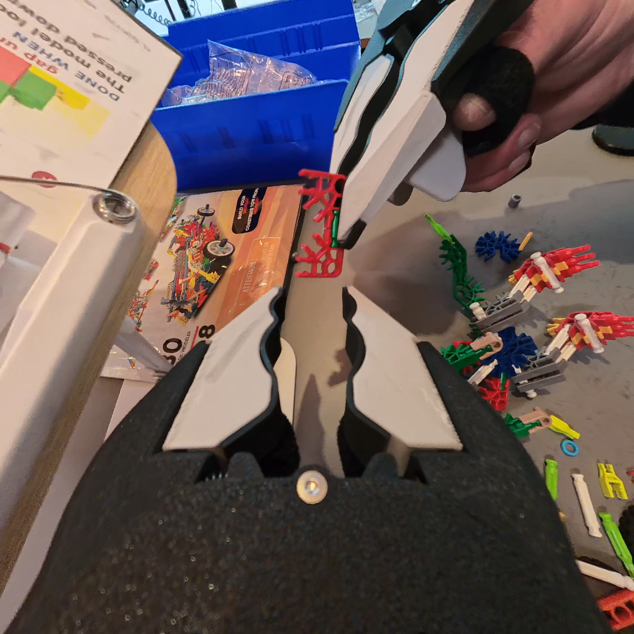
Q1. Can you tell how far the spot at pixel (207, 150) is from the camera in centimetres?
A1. 30.9 cm

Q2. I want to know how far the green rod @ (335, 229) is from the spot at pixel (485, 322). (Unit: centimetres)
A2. 13.0 cm

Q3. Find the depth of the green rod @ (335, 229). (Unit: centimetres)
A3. 13.0 cm

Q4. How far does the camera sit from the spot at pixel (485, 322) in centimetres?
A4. 18.5 cm

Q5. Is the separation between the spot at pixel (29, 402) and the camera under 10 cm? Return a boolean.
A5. true

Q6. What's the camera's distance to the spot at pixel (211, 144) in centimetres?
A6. 30.2 cm

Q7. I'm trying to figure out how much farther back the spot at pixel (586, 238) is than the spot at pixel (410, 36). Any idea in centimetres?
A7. 11.8 cm

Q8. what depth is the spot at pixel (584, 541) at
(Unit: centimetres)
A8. 16.6 cm

